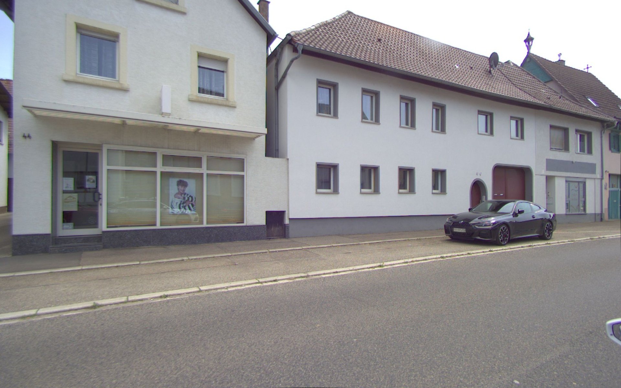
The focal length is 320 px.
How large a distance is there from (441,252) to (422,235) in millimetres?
3232

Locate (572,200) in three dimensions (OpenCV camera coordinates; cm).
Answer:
(1546, 23, 1897)

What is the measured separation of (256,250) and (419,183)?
8076mm

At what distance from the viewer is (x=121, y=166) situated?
8.17 m

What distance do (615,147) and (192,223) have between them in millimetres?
26900

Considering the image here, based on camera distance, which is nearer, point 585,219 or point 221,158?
point 221,158

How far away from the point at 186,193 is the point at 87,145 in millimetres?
2666

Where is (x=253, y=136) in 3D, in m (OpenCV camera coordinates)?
(-1.84, -1.79, 9.91)

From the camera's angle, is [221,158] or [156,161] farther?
[221,158]

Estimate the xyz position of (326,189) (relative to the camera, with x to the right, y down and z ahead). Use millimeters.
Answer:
(479, -245, 11555)

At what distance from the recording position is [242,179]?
979 cm

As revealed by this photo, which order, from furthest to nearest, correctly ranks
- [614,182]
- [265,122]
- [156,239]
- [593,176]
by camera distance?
[614,182]
[593,176]
[265,122]
[156,239]

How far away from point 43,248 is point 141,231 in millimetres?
2022

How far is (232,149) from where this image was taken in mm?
9636

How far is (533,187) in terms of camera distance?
56.3 ft

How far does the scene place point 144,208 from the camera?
8603 millimetres

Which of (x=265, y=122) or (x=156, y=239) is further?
(x=265, y=122)

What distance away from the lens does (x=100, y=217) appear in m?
7.94

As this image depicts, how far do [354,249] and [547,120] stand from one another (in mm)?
15892

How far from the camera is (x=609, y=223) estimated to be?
15954mm

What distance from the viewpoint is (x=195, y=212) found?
9.25m

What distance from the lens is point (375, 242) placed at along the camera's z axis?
997 centimetres

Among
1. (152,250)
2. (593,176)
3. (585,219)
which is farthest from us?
(593,176)
